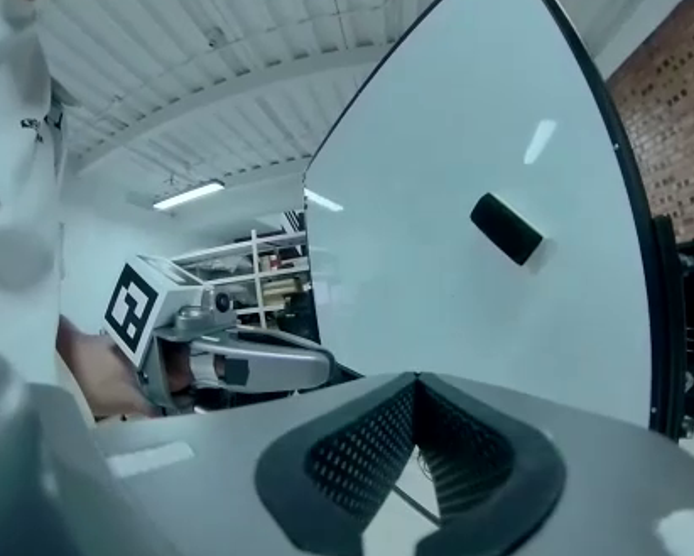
**Estimate how far from the lens the eraser at (x=507, y=228) is. A rough figure will do. Tell me briefly.**
Looks like 29 cm.

**Give me the range from the camera to the point at (x=370, y=276). A rough figure will do. Answer in a sentence.**
The camera is 72 cm from the point at (x=370, y=276).

**20 cm: is the point at (x=444, y=174) farther than that from the camera? Answer yes or no.**
Yes.

**what's the real distance the point at (x=370, y=276) to the eraser at (x=507, y=228)
A rough figure will do. Tell me briefly.**
Just about 45 cm.

**Distance of the point at (x=365, y=480) from the lens? A rough figure will do. Answer in a sentence.**
The depth is 8 cm.

**depth of the point at (x=390, y=38) relative to the point at (x=537, y=114), how much more
A rough figure will do. Tell me briefly.**
Roughly 140 cm farther from the camera.

